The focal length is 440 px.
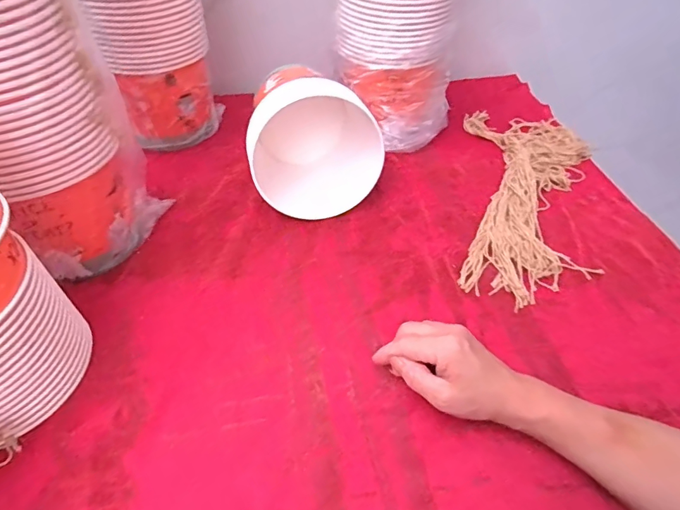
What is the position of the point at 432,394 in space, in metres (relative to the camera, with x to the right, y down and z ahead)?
(0.080, 0.120, 0.375)

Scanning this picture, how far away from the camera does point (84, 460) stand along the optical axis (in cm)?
37.2

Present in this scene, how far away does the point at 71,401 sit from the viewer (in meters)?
0.41

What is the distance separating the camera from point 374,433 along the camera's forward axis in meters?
0.39

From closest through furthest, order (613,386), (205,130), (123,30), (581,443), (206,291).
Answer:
(581,443) → (613,386) → (206,291) → (123,30) → (205,130)

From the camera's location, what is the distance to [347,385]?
421mm

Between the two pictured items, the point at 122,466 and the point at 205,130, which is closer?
the point at 122,466

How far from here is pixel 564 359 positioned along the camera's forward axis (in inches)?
17.42

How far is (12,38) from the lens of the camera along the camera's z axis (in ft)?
1.14

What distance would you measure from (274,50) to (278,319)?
589 millimetres

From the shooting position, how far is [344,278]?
1.694 ft

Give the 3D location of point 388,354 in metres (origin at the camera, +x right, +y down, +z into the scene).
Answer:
(0.046, 0.094, 0.409)

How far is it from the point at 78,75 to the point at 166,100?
0.24 m

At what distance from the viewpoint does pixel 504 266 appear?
0.52 meters

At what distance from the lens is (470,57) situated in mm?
988

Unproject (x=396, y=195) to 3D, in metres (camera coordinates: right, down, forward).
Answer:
(0.080, -0.084, 0.614)

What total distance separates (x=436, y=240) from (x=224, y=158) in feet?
1.16

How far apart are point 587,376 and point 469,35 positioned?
0.81 meters

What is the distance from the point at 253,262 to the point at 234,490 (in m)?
0.26

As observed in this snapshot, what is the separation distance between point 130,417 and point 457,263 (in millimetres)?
388

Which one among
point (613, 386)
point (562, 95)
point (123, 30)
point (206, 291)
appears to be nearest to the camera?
point (613, 386)

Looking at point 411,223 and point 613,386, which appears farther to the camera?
point 411,223

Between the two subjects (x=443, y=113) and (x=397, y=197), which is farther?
(x=443, y=113)
